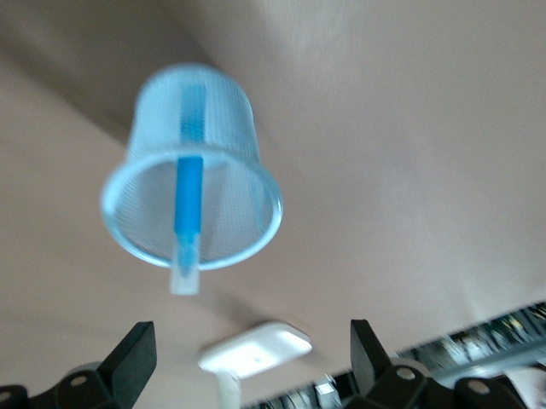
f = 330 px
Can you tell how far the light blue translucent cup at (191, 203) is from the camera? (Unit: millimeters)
The camera is 185 millimeters from the light blue translucent cup at (191, 203).
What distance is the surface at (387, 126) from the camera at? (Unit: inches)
It's roughly 10.5 inches from the lens.
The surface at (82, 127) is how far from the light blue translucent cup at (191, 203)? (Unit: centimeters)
That's roughly 10.6 centimeters.
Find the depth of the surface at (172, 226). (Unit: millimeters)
It's roughly 211 millimeters from the lens.
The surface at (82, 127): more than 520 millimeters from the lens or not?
No.
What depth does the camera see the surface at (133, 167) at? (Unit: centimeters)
I'd estimate 13.8 centimeters.
